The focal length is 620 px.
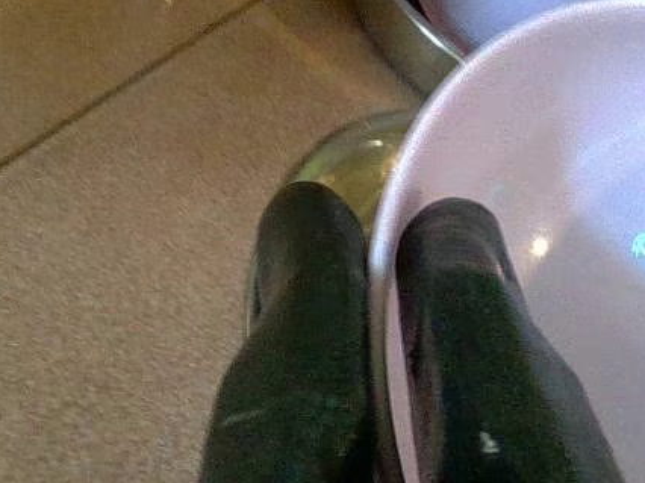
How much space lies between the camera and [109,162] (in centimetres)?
15.8

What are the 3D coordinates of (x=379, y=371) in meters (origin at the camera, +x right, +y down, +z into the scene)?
(0.007, 0.015, 0.071)

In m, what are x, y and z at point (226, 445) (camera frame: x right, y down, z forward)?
(-0.009, 0.019, 0.058)

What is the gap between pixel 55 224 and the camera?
0.467ft

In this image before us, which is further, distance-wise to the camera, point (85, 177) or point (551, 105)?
point (85, 177)

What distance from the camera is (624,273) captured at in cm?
14.9

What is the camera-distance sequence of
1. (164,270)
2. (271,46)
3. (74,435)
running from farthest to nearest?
(271,46), (164,270), (74,435)

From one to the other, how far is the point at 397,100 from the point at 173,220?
0.340 feet

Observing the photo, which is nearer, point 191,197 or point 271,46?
point 191,197

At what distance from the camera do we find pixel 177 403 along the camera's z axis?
0.13 m

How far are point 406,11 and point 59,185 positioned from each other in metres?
0.13

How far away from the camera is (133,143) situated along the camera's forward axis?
0.17 metres

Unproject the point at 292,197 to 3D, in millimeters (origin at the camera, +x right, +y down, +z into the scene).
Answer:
(-5, -7, 94)

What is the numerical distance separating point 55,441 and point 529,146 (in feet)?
0.37

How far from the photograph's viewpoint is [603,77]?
13.2 cm

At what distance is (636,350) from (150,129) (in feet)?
0.45

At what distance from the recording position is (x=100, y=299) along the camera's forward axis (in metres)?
0.14

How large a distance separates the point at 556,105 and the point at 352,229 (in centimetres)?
7.0

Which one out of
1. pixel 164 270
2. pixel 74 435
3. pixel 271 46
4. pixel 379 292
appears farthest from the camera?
pixel 271 46

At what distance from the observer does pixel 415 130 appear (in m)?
0.10

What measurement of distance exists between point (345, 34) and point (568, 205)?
0.410 feet

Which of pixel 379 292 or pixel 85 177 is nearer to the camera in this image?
pixel 379 292

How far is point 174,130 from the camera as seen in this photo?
0.17m
